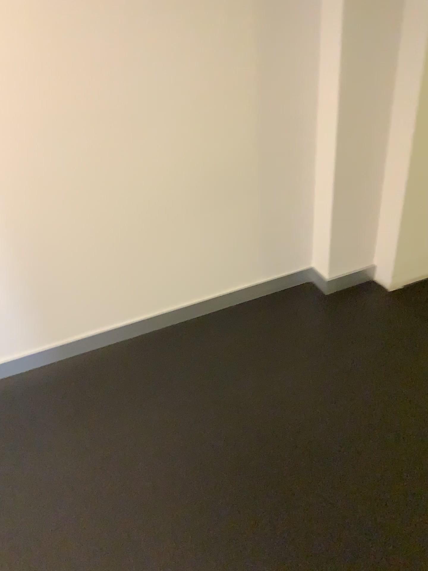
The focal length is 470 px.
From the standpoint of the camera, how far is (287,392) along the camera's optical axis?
177 centimetres

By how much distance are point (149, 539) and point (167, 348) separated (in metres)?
0.80

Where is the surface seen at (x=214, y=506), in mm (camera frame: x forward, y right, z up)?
(1438, -3, -676)

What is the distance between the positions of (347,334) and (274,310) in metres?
0.35

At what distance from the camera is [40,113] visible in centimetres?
150

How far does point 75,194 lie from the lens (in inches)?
66.2

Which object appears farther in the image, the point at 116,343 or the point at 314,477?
the point at 116,343

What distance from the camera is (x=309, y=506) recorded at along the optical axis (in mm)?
1409

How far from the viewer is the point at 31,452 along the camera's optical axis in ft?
5.43

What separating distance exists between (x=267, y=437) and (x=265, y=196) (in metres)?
0.96

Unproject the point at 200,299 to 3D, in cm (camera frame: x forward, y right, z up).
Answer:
(213, -6, -7)

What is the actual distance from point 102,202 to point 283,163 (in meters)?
0.74

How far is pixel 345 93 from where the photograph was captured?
172 cm

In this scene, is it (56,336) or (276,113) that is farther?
(56,336)

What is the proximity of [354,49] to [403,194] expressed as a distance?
24.1 inches

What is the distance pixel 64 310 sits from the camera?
6.28 ft

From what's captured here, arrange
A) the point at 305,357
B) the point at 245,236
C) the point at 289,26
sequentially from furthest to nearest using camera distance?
the point at 245,236 > the point at 305,357 > the point at 289,26

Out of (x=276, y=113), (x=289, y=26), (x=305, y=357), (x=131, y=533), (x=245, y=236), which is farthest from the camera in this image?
(x=245, y=236)

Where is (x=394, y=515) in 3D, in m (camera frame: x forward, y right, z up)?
(1.37, 0.52, -0.67)

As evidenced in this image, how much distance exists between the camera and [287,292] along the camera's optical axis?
226 centimetres

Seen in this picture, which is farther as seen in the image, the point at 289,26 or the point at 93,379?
the point at 93,379

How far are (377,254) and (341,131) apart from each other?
0.64m

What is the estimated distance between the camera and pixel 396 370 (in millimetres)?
1805
